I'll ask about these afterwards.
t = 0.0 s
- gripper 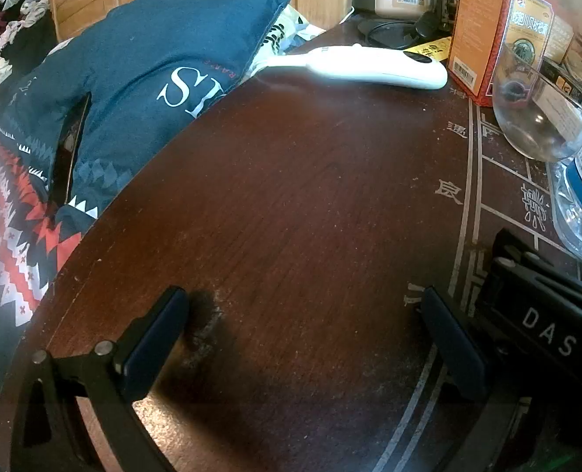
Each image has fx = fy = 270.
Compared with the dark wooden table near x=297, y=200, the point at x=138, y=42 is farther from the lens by 5.8 centimeters.
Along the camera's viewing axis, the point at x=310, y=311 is 11.8 centimeters out.
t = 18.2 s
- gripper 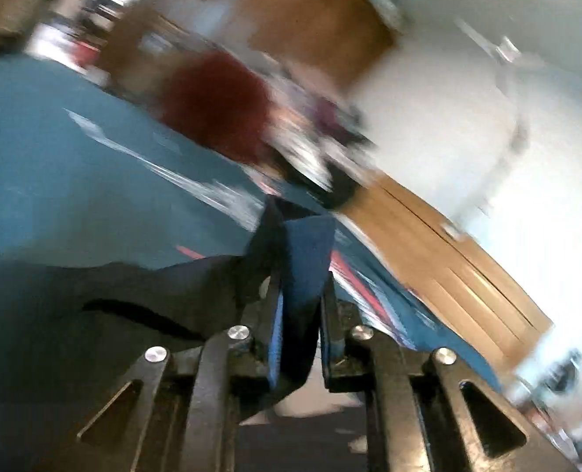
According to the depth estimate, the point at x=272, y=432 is 27.8 centimeters from the camera.
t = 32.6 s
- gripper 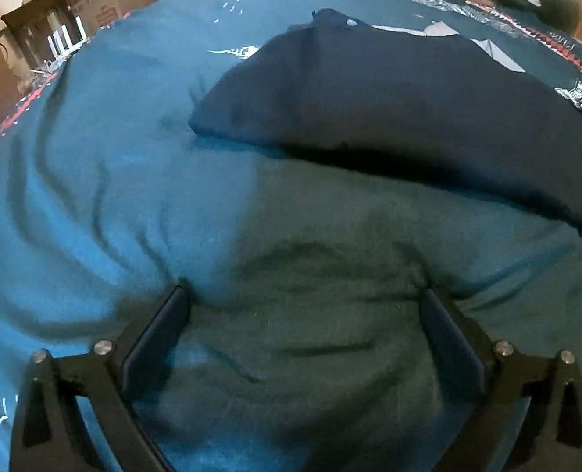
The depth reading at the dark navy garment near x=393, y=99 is 11.9 centimeters.
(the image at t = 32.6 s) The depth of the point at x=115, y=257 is 10.2 centimeters.
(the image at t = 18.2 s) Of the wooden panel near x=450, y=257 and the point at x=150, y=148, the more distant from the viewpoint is the wooden panel near x=450, y=257.
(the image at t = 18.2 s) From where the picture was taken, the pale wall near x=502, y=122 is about 116.3 centimeters away.
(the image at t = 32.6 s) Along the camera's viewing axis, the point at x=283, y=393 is 7.6 centimeters out.
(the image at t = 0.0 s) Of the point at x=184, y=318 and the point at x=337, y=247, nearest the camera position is the point at x=184, y=318.
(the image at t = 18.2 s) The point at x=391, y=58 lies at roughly 190.4 centimeters from the camera.
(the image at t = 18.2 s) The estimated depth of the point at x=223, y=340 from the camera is 7.2 centimeters.
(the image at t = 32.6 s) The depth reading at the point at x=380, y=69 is 13.3 centimeters.
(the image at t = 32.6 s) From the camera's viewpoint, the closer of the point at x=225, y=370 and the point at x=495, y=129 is the point at x=225, y=370.
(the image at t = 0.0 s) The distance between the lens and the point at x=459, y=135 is 17.8 centimeters.
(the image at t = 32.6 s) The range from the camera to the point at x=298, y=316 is 9.0 centimeters.
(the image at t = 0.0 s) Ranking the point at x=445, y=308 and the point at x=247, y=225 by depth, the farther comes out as the point at x=247, y=225.
